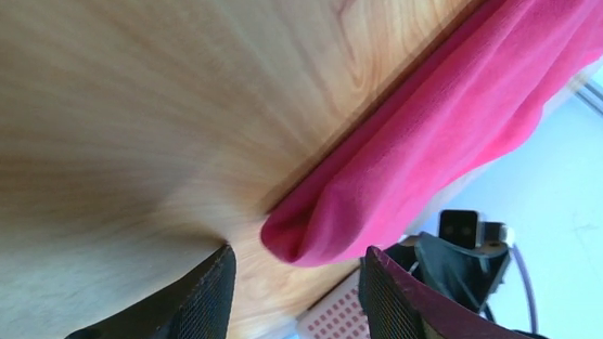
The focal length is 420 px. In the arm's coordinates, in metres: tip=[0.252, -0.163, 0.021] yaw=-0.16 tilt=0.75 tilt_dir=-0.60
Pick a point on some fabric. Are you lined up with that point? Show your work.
Fabric: at (470, 105)
Where the gripper would land if it went straight down: (296, 256)
Offset right in the image ~ 0.076 m
Offset up in the image ~ 0.023 m
Image right, in the arm's axes = (cos(yaw), sin(yaw)) = (cos(-0.16), sin(-0.16)) = (0.987, -0.159)
Image up, in the arm's axes = (-sin(yaw), cos(yaw)) = (0.159, 0.987)
Move = offset right * image right + offset up * image up = 0.076 * (0.987, -0.159) + 0.023 * (0.159, 0.987) = (0.079, 0.011) m
Target = tip + move = (0.252, -0.163) + (0.079, 0.011) = (0.331, -0.152) m
Length of the move = sqrt(0.079**2 + 0.011**2) = 0.080 m
Lined up (within 0.02 m)? 0.080 >= 0.02, so no
